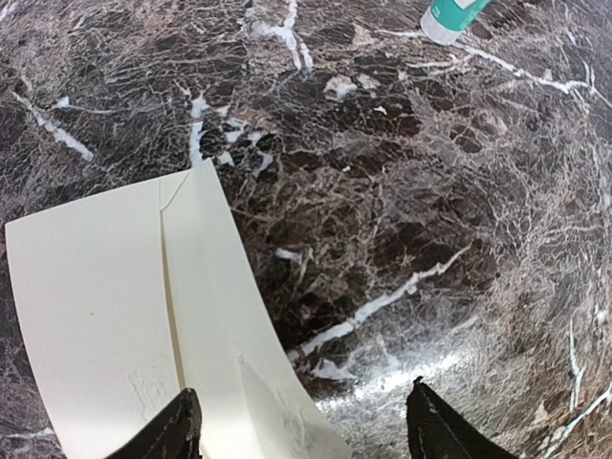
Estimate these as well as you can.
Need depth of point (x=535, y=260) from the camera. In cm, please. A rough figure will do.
15
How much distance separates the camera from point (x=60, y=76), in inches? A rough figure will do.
5
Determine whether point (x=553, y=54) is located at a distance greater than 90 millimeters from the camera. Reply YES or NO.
YES
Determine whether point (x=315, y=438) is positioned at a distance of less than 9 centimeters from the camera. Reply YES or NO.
NO
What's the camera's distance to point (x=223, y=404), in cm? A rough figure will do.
13
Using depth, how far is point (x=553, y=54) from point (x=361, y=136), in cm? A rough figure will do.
18
